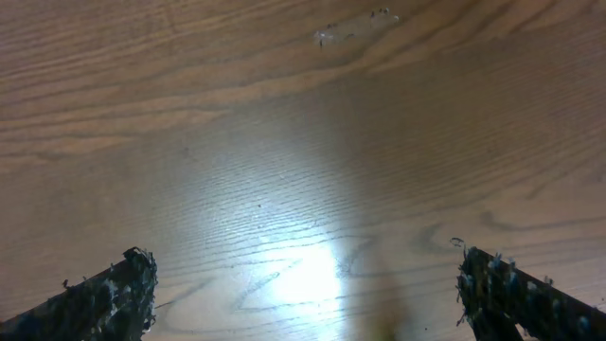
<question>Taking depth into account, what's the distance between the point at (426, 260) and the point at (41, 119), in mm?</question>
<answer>442 millimeters</answer>
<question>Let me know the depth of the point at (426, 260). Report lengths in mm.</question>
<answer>360 millimeters</answer>
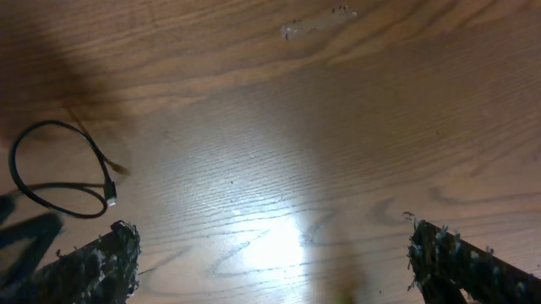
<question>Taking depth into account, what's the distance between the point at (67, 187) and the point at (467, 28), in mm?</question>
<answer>495 millimeters</answer>
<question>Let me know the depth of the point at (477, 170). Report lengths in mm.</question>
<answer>339 millimeters</answer>
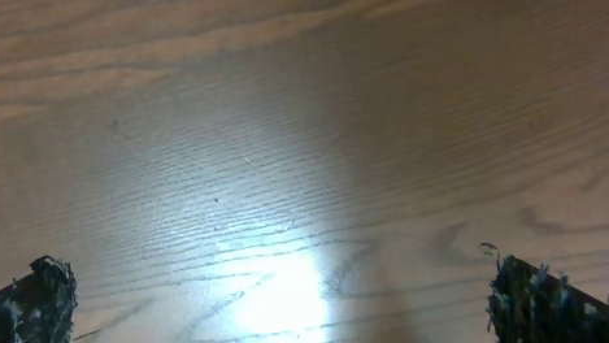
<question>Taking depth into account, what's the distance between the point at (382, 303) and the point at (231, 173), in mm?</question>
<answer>175 millimeters</answer>
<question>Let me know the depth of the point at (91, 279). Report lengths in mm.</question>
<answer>346 millimeters</answer>
